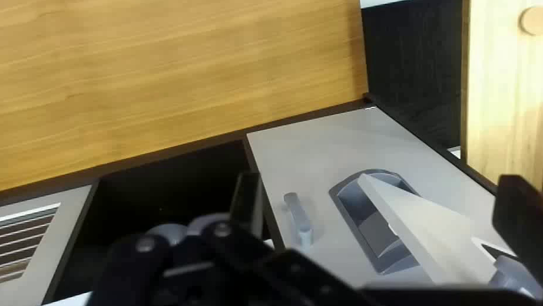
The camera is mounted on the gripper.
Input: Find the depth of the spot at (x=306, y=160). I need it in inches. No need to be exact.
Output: 29 in
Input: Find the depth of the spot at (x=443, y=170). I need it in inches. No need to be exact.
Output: 25 in
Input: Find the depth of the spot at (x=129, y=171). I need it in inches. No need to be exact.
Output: 35 in
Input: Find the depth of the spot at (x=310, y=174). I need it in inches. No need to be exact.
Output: 27 in
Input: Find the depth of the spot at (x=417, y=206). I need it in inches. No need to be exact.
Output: 13 in
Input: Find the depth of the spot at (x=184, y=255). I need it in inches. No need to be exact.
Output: 5 in
